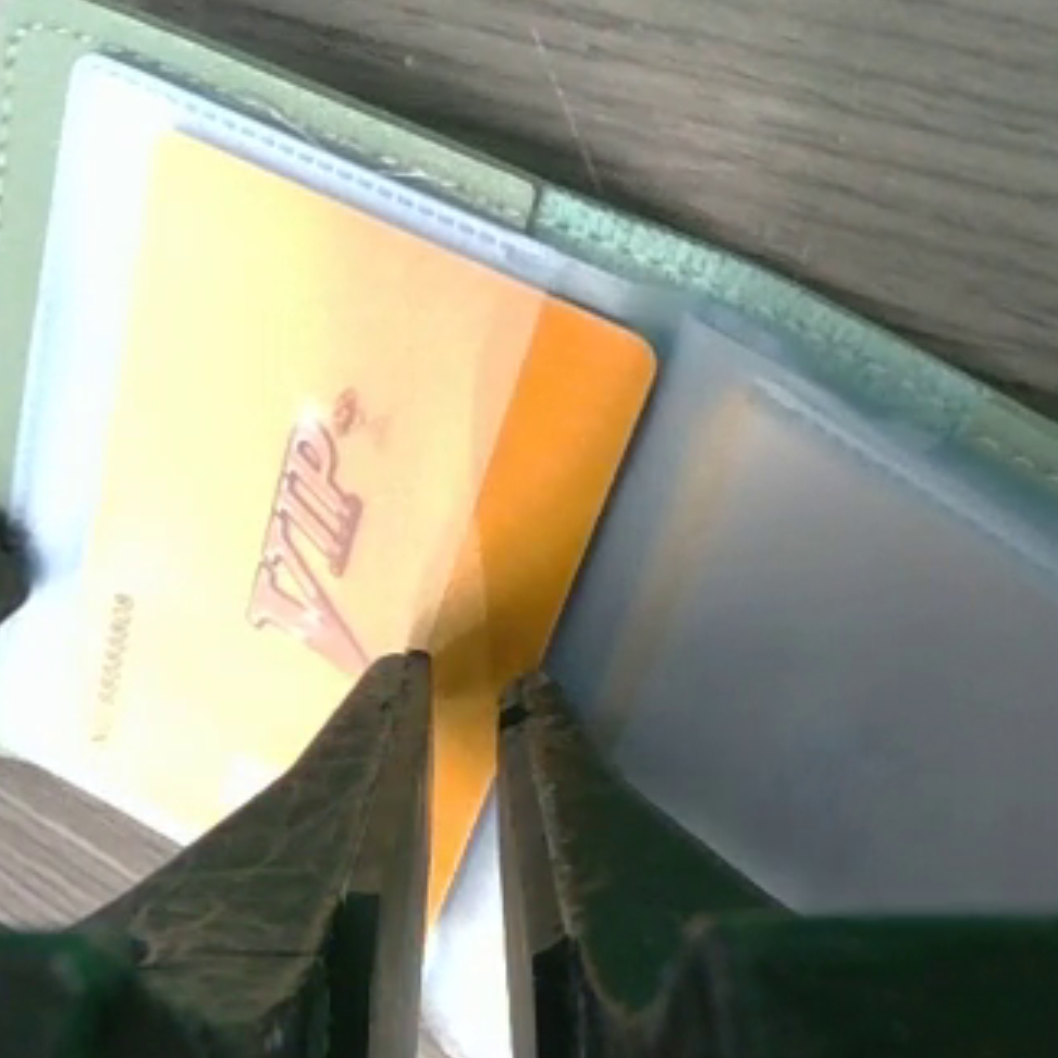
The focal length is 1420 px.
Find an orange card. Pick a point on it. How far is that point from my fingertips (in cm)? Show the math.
Where the fingertips would meet: at (460, 705), depth ~ 14.9 cm
Orange card: at (377, 409), depth ~ 13.9 cm
Ahead = object depth - fingertip depth = 13.9 - 14.9 = -1.0 cm
Right of the fingertips ~ -0.8 cm
Down from the fingertips ~ -3.0 cm
Straight-line distance = sqrt(ahead**2 + right**2 + down**2) = sqrt((-1.0)**2 + (-0.8)**2 + (-3.0)**2) = 3.3 cm
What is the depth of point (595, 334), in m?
0.13
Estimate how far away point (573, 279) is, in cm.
12.8
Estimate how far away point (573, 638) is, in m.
0.14
